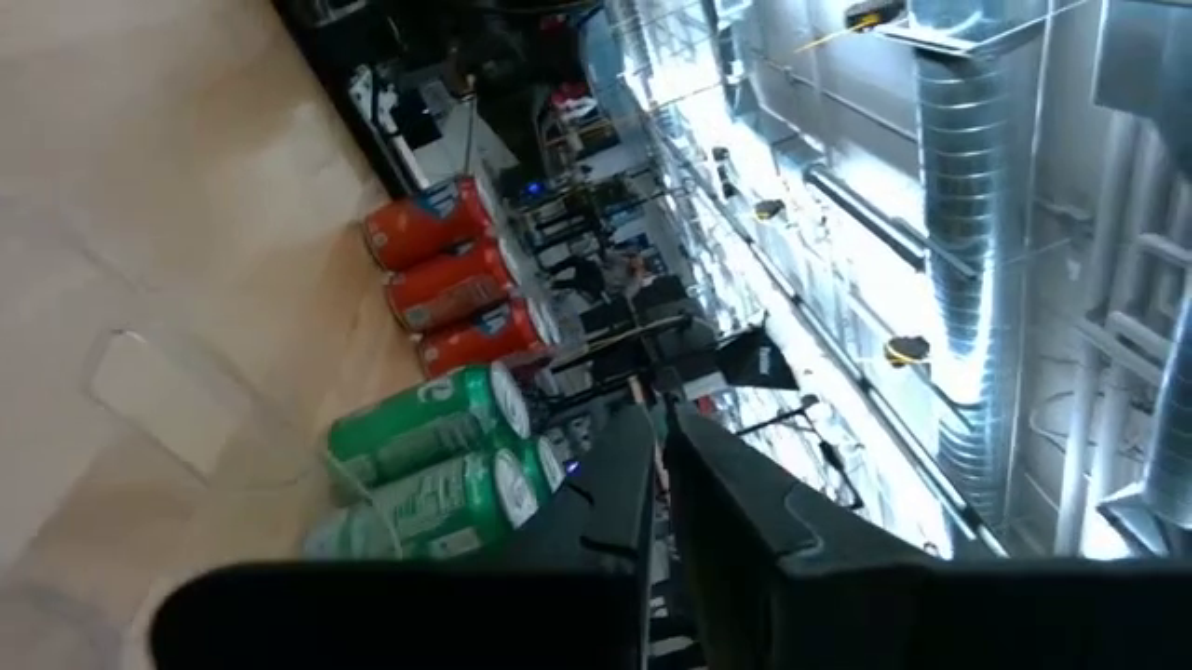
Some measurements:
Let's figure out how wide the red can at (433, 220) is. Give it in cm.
roughly 5.8 cm
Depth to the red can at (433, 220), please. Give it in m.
roughly 0.572 m
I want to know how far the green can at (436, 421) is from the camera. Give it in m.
roughly 0.370 m
